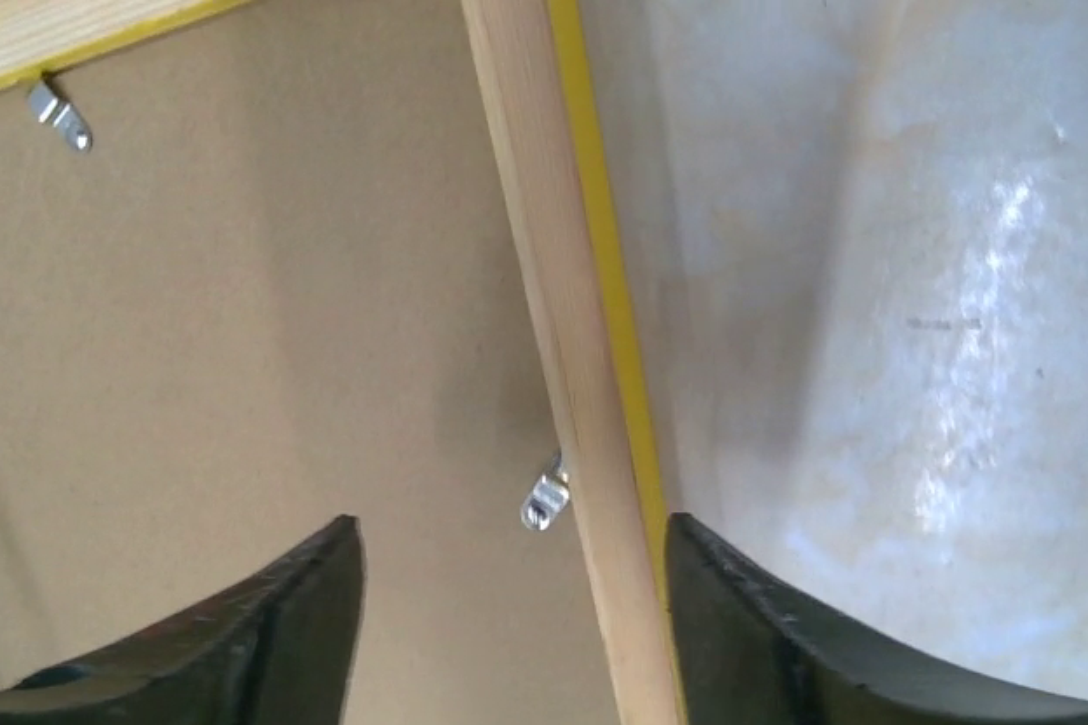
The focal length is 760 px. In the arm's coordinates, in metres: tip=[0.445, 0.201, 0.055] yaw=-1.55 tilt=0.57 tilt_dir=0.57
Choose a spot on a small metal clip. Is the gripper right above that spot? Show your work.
Small metal clip: at (53, 112)
Where the gripper would land: (556, 467)
Offset right in the image ≈ -0.124 m
Offset up in the image ≈ 0.076 m
Image right, in the arm's axes = (cos(yaw), sin(yaw)) = (cos(-1.55), sin(-1.55)) = (0.021, -1.000)
Image up, in the arm's axes = (-sin(yaw), cos(yaw)) = (1.000, 0.021)
Move = offset right × image right + offset up × image up = -0.124 × (0.021, -1.000) + 0.076 × (1.000, 0.021) = (0.073, 0.126) m
Goal = tip + move = (0.445, 0.201) + (0.073, 0.126) = (0.518, 0.327) m
Distance to move = √(0.073² + 0.126²) = 0.146 m
Lined up (within 0.02 m)? 0.146 ≥ 0.02, so no
